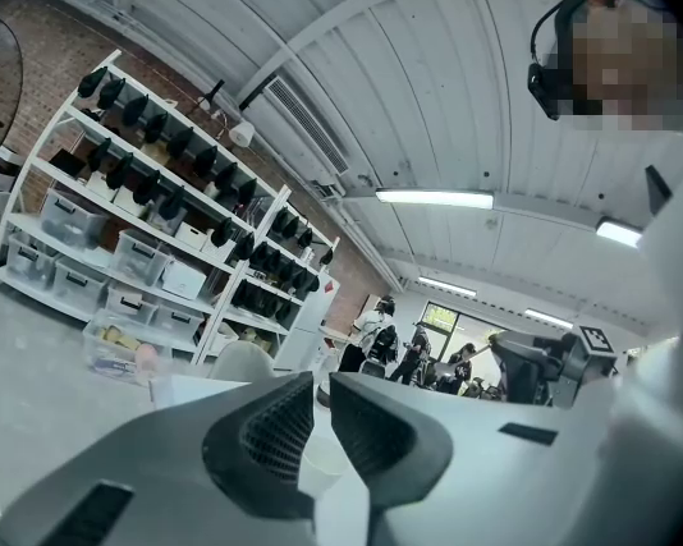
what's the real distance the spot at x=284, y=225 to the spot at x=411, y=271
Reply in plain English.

The direct distance between the spot at x=284, y=225 and the spot at x=411, y=271 works out to 168.8 in.

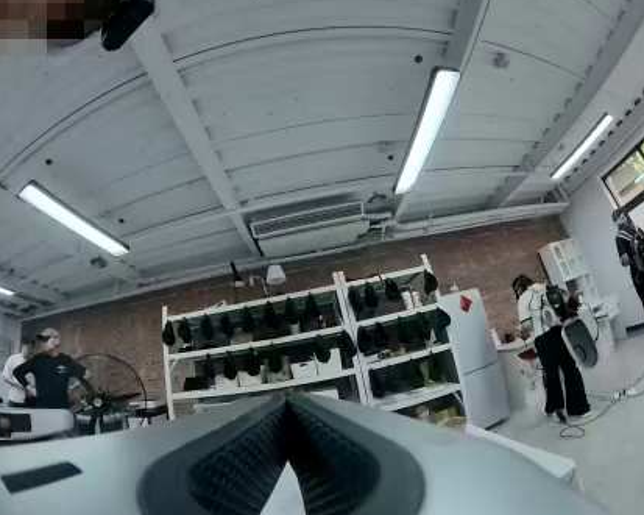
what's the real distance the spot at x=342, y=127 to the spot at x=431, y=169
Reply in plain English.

The direct distance between the spot at x=342, y=127 and the spot at x=431, y=169 works out to 61.5 in.

